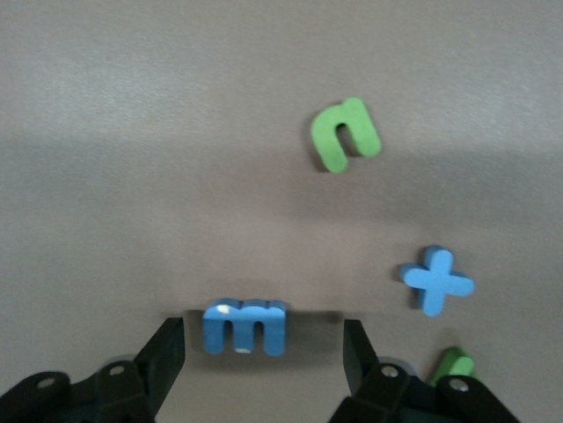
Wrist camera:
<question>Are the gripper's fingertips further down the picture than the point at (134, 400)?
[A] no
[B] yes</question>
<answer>[A]</answer>
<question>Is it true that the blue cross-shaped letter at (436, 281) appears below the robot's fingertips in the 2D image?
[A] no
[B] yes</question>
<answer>[A]</answer>
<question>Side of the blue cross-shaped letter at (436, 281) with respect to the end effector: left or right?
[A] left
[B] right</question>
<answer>[B]</answer>
